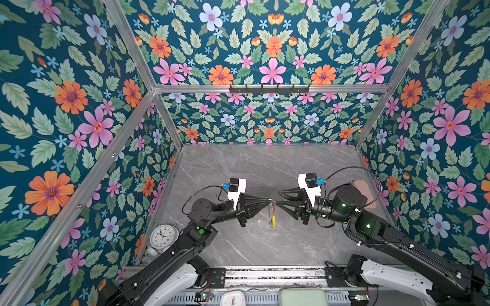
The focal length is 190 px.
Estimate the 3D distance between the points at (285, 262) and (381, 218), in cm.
46.4
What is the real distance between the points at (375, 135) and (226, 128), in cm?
89.1
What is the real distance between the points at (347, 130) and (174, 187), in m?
1.097
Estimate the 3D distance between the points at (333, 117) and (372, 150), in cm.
30.7
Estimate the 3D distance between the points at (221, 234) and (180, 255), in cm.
38.6
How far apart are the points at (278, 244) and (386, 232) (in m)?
0.485
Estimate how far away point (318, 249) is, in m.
0.832
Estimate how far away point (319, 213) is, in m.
0.524
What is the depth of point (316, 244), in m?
0.844
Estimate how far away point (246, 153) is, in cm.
119.0
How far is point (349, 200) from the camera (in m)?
0.453
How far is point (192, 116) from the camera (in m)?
1.098
